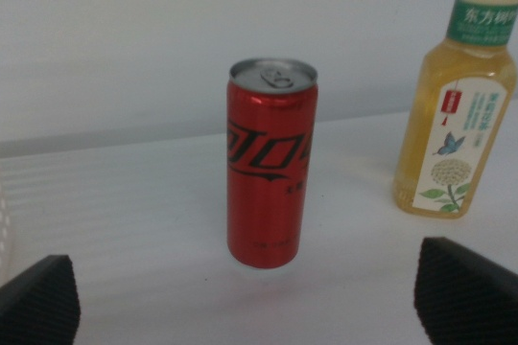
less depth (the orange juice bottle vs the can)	the can
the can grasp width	5.3 cm
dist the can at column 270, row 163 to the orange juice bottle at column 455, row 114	15.2 cm
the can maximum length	15.2 cm
